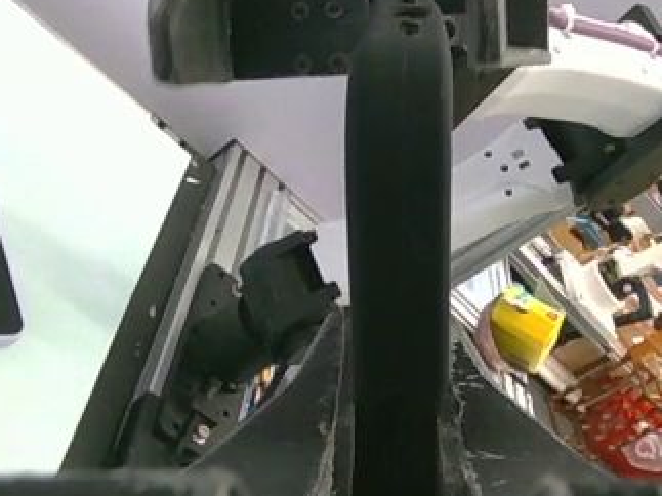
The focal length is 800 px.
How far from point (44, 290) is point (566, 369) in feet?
12.04

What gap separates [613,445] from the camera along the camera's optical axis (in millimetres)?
3752

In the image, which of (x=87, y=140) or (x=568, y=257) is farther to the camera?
(x=568, y=257)

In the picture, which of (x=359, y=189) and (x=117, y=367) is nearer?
(x=359, y=189)

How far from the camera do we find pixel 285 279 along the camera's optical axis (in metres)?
0.62

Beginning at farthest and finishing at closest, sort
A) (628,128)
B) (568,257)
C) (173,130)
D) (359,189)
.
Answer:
1. (568,257)
2. (173,130)
3. (628,128)
4. (359,189)

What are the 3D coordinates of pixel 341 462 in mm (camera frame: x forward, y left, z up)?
(78, -1, -20)

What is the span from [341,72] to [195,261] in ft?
1.80

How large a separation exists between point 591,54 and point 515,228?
0.55m

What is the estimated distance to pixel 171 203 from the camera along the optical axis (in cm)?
80.3

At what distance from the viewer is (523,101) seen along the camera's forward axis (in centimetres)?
43.2

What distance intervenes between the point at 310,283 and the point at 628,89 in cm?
27.2

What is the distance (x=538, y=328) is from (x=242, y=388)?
0.55 metres

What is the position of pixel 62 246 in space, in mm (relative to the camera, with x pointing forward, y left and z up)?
(653, 210, 1)

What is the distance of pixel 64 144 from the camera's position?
72.1cm

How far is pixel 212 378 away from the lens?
67.3 cm

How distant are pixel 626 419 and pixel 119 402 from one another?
3.54 metres

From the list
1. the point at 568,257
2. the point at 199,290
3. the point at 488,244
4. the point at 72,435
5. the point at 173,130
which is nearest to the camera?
the point at 72,435

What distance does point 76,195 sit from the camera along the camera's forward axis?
69.6cm

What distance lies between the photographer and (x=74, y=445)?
565mm

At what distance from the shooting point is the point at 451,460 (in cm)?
7.8

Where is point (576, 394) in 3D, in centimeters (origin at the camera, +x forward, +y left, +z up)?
(389.5, -122.1, -72.7)

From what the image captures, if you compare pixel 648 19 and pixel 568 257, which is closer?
pixel 648 19
